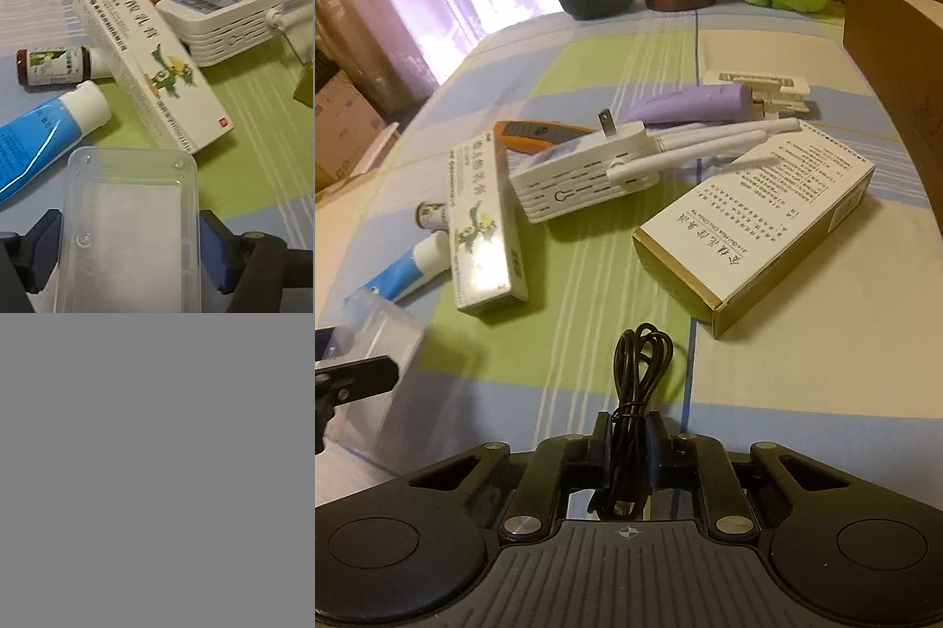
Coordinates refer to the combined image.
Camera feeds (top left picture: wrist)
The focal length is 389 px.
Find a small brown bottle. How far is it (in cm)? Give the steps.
Location: (51, 67)
Edges: (62, 48), (65, 84)
Apparent size = sqrt((65 - 62)^2 + (84 - 48)^2) = 36 px
Physical size: about 2.3 cm
Depth = focal length * physical size / apparent size = 389 * 2.3 / 36 = 24.9 cm
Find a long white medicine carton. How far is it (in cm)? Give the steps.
Location: (147, 59)
Edges: (116, 82), (180, 40)
Apparent size = sqrt((180 - 116)^2 + (82 - 40)^2) = 77 px
Physical size: about 4.7 cm
Depth = focal length * physical size / apparent size = 389 * 4.7 / 77 = 23.7 cm
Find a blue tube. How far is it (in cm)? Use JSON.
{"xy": [6, 168], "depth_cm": 21.1}
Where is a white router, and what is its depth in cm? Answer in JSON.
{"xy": [224, 17], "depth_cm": 23.6}
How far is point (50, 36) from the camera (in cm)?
28.3
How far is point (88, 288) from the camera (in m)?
0.130
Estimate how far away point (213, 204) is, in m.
0.222
